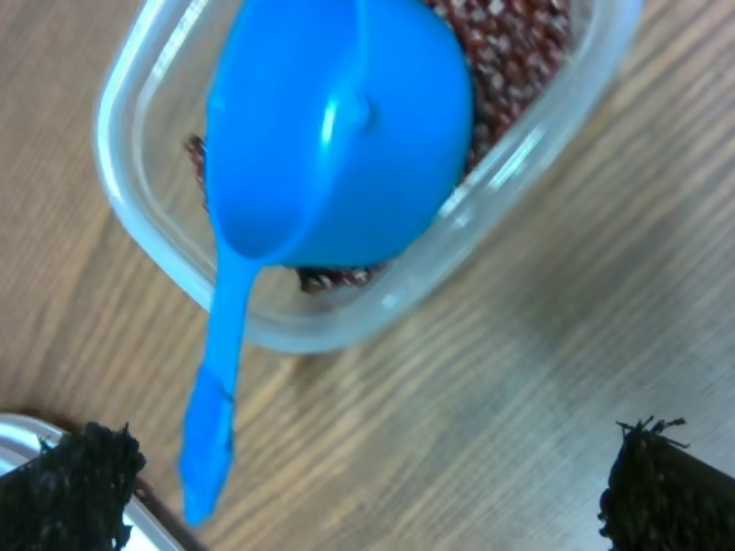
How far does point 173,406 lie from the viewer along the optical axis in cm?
25.7

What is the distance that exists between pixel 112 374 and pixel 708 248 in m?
0.282

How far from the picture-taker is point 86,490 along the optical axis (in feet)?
0.263

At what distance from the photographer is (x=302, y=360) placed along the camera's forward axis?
23.5 cm

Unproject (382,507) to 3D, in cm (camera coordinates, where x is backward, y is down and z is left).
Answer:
(-23.6, 11.1, -0.7)

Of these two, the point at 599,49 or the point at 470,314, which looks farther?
the point at 470,314

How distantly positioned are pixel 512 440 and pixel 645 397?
57mm

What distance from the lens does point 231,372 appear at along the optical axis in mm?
143

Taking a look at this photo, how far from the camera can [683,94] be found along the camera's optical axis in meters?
0.179

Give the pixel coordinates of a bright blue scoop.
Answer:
[343, 129]

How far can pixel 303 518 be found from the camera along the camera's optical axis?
0.813 feet

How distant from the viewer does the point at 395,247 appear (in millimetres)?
145

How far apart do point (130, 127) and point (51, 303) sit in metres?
0.154

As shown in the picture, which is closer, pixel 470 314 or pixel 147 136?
pixel 147 136

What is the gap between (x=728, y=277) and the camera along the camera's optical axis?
18.4 cm

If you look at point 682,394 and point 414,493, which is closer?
point 682,394

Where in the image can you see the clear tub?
(352,312)

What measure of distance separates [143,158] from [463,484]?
188mm

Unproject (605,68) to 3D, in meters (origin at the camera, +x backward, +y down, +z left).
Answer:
(-0.126, -0.054, -0.062)
